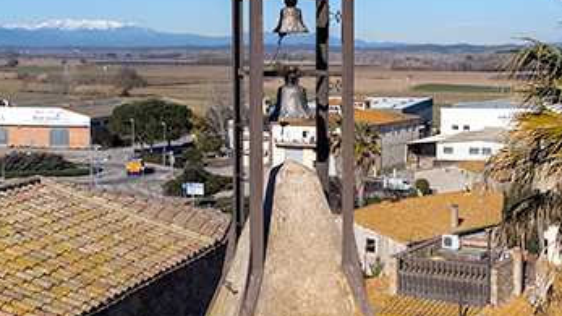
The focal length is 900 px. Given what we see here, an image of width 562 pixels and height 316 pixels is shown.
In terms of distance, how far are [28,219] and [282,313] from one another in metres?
7.98

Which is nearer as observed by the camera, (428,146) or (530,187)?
(530,187)

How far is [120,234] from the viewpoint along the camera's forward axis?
1321cm

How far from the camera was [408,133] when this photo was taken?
71.3 meters

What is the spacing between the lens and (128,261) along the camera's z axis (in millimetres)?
12295

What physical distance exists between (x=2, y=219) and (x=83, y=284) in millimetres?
2020

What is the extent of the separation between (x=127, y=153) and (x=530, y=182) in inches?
2625

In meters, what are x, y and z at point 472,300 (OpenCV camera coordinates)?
(4.05, 3.02, 18.79)

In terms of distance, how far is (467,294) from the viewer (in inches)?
742

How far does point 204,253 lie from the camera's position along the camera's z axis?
43.9 feet

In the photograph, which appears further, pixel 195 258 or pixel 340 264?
pixel 195 258

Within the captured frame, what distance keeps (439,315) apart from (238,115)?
42.9 ft

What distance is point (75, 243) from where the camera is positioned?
12.4 m

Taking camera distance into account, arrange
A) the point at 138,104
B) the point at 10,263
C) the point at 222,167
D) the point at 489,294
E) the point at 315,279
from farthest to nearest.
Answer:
the point at 138,104 > the point at 222,167 > the point at 489,294 > the point at 10,263 > the point at 315,279

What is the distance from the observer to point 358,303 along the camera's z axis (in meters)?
5.68

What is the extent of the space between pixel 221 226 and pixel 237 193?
8115mm

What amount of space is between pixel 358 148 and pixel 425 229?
40.1 feet

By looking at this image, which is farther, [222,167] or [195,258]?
[222,167]

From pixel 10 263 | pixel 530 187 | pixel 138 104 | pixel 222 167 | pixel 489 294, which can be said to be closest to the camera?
pixel 530 187

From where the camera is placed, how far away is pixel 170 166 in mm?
64892

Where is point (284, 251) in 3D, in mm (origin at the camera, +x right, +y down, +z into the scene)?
(27, 598, 5782)

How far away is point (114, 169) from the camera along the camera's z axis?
205 ft

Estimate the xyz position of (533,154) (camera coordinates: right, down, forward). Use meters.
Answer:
(1.91, -0.02, 6.62)
